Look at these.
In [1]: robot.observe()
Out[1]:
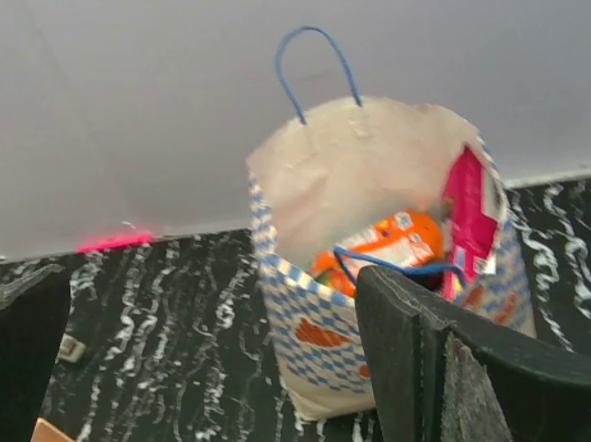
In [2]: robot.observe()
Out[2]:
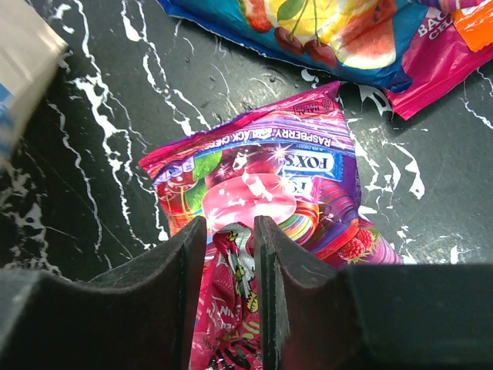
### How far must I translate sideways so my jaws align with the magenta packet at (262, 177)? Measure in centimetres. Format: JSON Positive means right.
{"right_cm": 1.7}

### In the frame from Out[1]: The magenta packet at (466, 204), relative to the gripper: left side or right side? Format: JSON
{"result": "right"}

